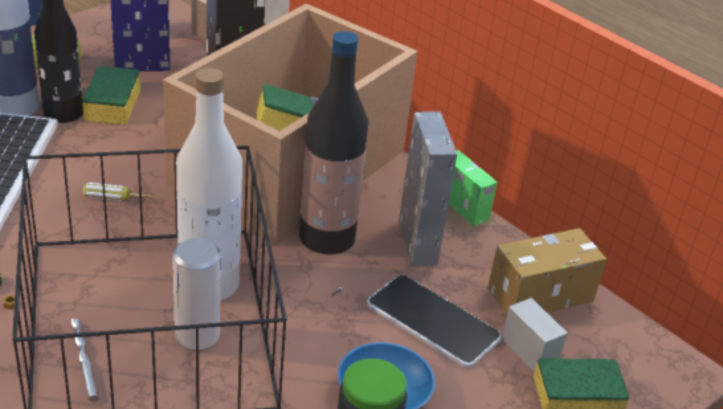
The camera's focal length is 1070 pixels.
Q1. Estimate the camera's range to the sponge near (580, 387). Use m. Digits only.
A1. 1.22

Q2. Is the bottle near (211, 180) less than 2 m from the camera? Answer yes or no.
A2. Yes

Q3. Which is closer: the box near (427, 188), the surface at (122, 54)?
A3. box near (427, 188)

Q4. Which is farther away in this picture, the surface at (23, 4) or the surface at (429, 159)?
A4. surface at (23, 4)

